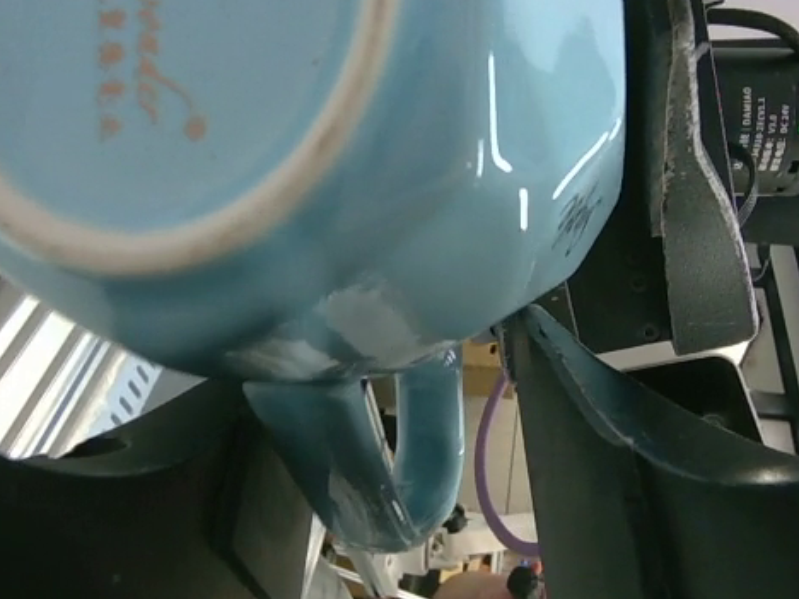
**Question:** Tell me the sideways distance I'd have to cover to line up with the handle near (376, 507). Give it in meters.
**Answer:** Left 0.006 meters.

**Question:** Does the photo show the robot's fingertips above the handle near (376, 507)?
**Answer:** Yes.

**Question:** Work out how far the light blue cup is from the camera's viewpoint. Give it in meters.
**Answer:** About 0.049 meters.

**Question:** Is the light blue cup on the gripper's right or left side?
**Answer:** Left.

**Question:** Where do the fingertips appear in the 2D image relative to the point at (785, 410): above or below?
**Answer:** Above.

